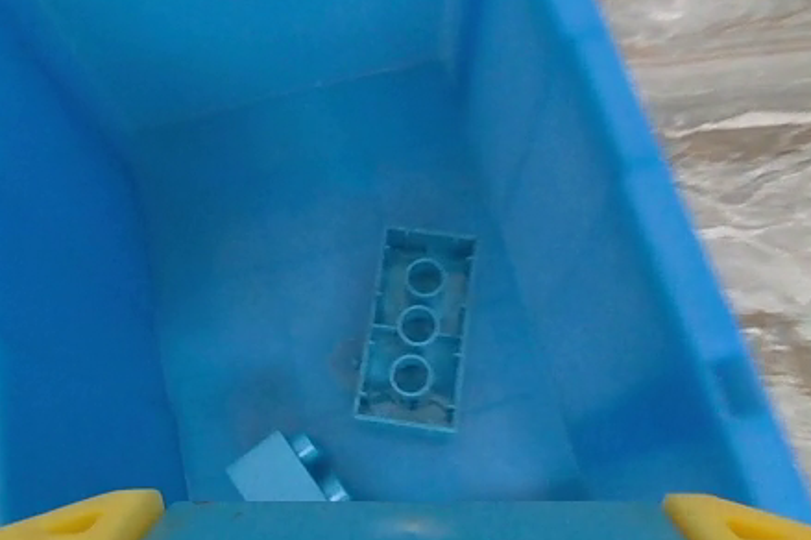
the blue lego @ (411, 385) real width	31 millimeters
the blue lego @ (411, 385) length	63 millimeters
